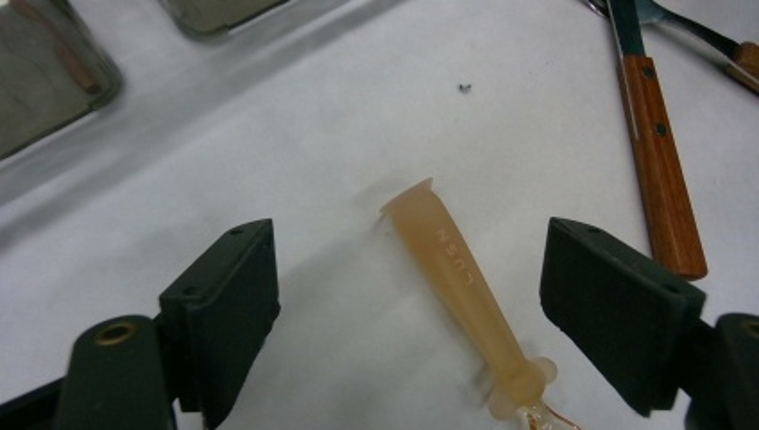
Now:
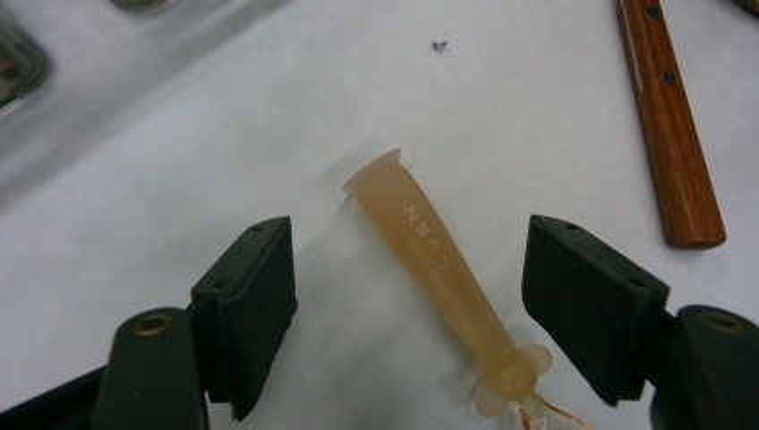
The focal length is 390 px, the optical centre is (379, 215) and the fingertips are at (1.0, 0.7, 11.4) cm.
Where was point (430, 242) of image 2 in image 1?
[457, 261]
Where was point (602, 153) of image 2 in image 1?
[602, 191]
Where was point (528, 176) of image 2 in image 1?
[539, 207]
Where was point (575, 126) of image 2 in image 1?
[579, 166]
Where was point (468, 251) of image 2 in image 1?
[486, 271]
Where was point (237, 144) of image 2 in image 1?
[284, 163]
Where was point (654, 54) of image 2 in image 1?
[648, 108]
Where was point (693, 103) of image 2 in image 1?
[681, 152]
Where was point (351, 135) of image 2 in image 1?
[386, 162]
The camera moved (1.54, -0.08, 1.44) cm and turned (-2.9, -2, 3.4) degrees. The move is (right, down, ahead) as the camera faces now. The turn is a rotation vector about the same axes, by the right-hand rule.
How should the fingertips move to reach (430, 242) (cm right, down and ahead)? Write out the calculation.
Same point in image 1: (457, 261)
Lens distortion: small
Without the rotation = (457, 261) rotated by (2.9, 2, -3.4) degrees = (473, 236)
Disparity in x = 473 − 430 = 43 px
Pixels from centre = 473 − 379 = 94 px
Depth = (focal length × move right − pixels from centre × move ahead) / disparity = (390 × 1.54 − 94 × 1.44) / 43 = (600.6 − 135.36) / 43 = 465.24 / 43 = 10.8 cm
Right of the camera = (x − centre x) × depth / focal length = (430 − 379) × 10.8 / 390 = 1.4 cm
Down from the camera = (y − centre y) × depth / focal length = (242 − 215) × 10.8 / 390 = 0.7 cm
From the fingertips = (right, down, depth) − fingertips = (1.4, 0.7, 10.8) − (1.0, 0.7, 11.4) = (0.4, 0.0, -0.6) cm
Would closing now pinch that exact spot? yes
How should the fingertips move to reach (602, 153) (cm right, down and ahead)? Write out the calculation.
Same point in image 1: (602, 191)
Lens distortion: small
Without the rotation = (602, 191) rotated by (2.9, 2, -3.4) degrees = (619, 156)
Disparity in x = 619 − 602 = 17 px
Pixels from centre = 619 − 379 = 240 px
Depth = (focal length × move right − pixels from centre × move ahead) / disparity = (390 × 1.54 − 240 × 1.44) / 17 = (600.6 − 345.6) / 17 = 255 / 17 = 15.0 cm
Right of the camera = (x − centre x) × depth / focal length = (602 − 379) × 15.0 / 390 = 8.6 cm
Down from the camera = (y − centre y) × depth / focal length = (153 − 215) × 15.0 / 390 = -2.4 cm
From the fingertips = (right, down, depth) − fingertips = (8.6, -2.4, 15.0) − (1.0, 0.7, 11.4) = (7.6, -3.1, 3.6) cm
Would closing now pinch that exact spot? no
